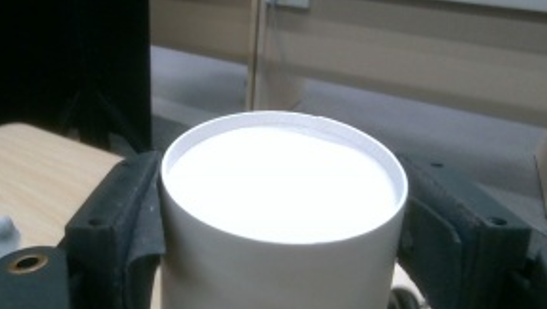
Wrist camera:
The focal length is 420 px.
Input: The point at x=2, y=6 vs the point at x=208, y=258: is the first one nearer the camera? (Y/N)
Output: N
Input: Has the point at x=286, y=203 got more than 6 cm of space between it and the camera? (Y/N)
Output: Y
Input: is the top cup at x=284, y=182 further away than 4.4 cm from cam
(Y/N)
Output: Y
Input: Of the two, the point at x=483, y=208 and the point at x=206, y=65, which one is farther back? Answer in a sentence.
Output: The point at x=206, y=65 is the more distant one.
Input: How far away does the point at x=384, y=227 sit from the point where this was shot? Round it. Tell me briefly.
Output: 8 cm.
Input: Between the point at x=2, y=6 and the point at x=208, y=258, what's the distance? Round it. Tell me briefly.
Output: Estimated: 124 cm.
